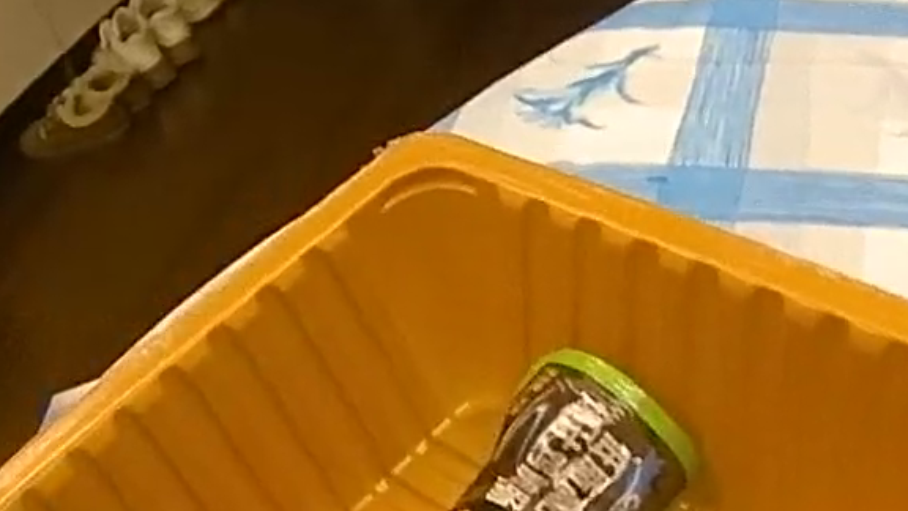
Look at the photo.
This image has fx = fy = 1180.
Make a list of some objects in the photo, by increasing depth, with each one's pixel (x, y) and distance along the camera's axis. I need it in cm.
- white shoe: [92, 111]; 194.5 cm
- white shoe: [128, 38]; 206.4 cm

